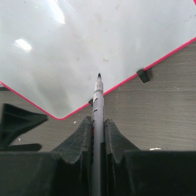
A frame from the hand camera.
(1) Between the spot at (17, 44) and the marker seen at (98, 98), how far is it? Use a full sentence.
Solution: The distance from the marker seen at (98, 98) to the spot at (17, 44) is 27.3cm.
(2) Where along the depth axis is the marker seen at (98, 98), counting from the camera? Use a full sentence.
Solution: The estimated depth of the marker seen at (98, 98) from the camera is 15.5cm.
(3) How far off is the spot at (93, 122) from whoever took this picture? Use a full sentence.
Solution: From the lens, the spot at (93, 122) is about 13.5cm away.
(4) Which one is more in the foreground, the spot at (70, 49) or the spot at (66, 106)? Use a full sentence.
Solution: Comparing the spot at (70, 49) and the spot at (66, 106), the smaller distance from the camera belongs to the spot at (70, 49).
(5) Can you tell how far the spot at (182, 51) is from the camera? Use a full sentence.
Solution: The spot at (182, 51) appears at a camera distance of 35.5cm.
